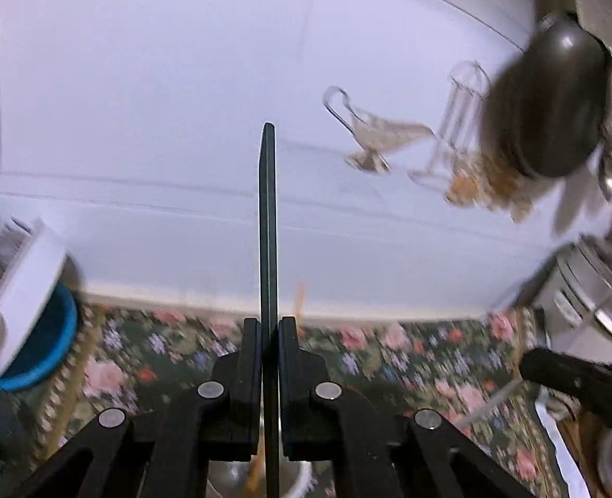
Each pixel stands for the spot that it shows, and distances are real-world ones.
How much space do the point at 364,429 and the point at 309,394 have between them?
0.02 m

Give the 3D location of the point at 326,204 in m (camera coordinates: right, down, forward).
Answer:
(0.024, -0.050, 0.360)

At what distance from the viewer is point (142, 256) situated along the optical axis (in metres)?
0.35

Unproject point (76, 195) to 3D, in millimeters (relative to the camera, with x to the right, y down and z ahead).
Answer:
(-258, -62, 293)

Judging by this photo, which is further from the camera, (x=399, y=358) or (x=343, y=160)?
(x=399, y=358)

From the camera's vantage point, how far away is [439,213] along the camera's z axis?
394 millimetres

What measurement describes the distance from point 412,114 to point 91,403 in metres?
0.48

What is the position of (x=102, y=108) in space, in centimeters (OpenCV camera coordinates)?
(-19.7, -14.0, 24.8)

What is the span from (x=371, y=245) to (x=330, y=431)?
1.144ft

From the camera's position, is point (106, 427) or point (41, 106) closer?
point (106, 427)

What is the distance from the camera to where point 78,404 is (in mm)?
264

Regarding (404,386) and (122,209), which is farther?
(404,386)

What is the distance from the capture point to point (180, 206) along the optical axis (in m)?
0.33

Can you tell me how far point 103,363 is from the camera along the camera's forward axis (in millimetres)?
320

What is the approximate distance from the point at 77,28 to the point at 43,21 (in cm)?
4.7

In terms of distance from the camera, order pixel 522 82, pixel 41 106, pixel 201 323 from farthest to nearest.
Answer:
1. pixel 201 323
2. pixel 522 82
3. pixel 41 106

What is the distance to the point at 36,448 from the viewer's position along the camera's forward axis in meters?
0.20

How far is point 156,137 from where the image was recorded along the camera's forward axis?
28.0 cm

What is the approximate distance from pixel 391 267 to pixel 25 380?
0.47 m

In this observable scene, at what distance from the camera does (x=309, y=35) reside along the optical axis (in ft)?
0.82

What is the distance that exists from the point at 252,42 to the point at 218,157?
0.12 m

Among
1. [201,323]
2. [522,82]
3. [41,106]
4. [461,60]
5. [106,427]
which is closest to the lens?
[106,427]

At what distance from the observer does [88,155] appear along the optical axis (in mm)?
272
